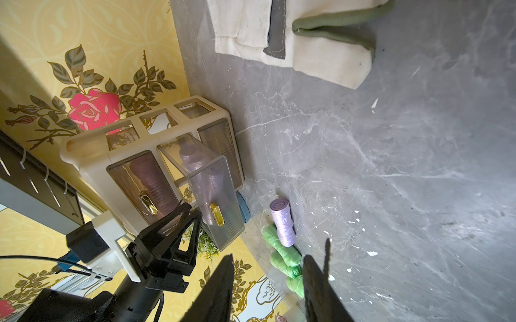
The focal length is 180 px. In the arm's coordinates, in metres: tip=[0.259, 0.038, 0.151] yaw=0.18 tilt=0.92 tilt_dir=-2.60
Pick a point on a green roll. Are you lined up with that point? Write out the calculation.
Green roll: pixel (289, 253)
Spot straight below the gripper: (392, 147)
Error right in the image ≈ -0.071 m
Error up in the image ≈ -0.327 m
Image right, in the arm's axes = (cos(yaw), sin(yaw)) = (cos(0.18), sin(0.18)) = (0.984, 0.179)
Image up, in the arm's axes = (-sin(yaw), cos(yaw)) = (-0.179, 0.984)
Move = error right * image right + error up * image up = -0.071 * (0.984, 0.179) + (-0.327) * (-0.179, 0.984) = (-0.011, -0.334) m
Goal = tip + move = (0.259, 0.038) + (-0.011, -0.334) = (0.248, -0.296) m
Length of the move = sqrt((-0.011)^2 + (-0.334)^2) = 0.334 m
Lined up (within 0.02 m)? 0.334 >= 0.02, so no
